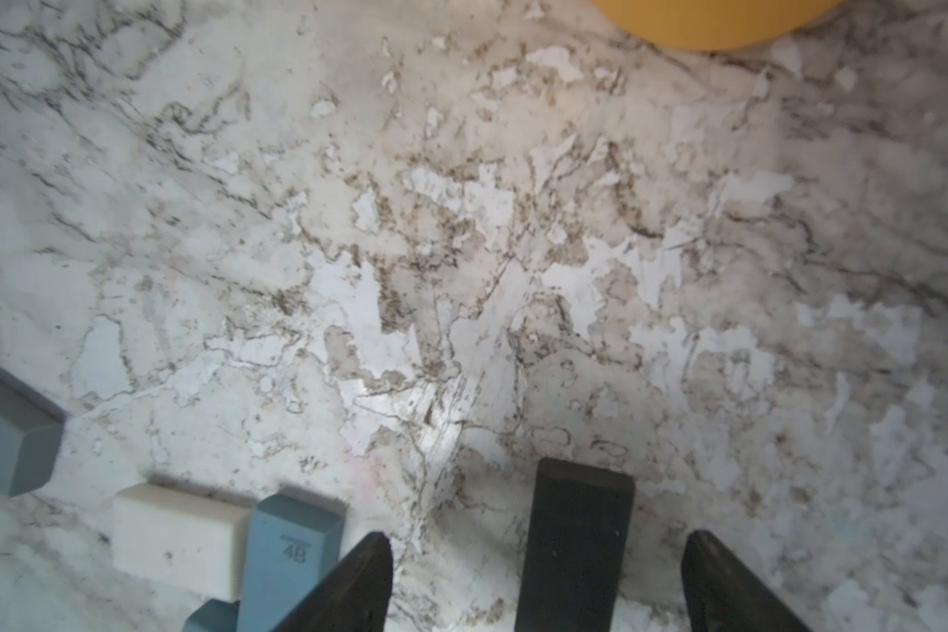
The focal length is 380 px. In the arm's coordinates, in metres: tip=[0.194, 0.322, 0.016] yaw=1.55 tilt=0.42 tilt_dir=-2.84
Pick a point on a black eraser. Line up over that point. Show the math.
Black eraser: pixel (575, 547)
Spot straight below the gripper: (531, 549)
Offset right in the image: about 0.011 m
Offset up in the image: about 0.001 m
Image right, in the arm's axes = (cos(yaw), sin(yaw)) = (cos(1.55), sin(1.55)) = (0.021, 1.000)
Image up, in the arm's axes = (-sin(yaw), cos(yaw)) = (-1.000, 0.021)
Move = offset right * image right + offset up * image up = 0.011 * (0.021, 1.000) + 0.001 * (-1.000, 0.021) = (-0.001, 0.011) m
Target = tip + move = (0.194, 0.322) + (-0.001, 0.011) = (0.193, 0.333) m
Length of the move = sqrt((-0.001)^2 + 0.011^2) = 0.011 m
Lined up before the move (within 0.02 m)? 0.011 < 0.02, so yes
